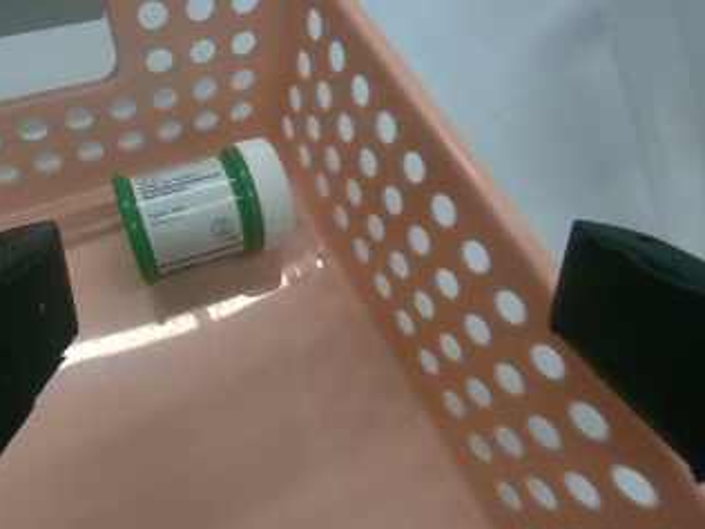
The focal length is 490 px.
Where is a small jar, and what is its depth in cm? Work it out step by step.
Location: (206, 208)
Endpoints: (127, 230), (288, 186)
Size in pixels = √((288 - 127)² + (230 - 186)²) = 167 px
Real size ≈ 5.5 cm
Depth = focal length · real size / size in pixels = 490 · 5.5 / 167 = 16.1 cm
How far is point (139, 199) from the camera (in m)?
0.158
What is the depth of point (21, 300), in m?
0.067
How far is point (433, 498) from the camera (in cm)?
16.1
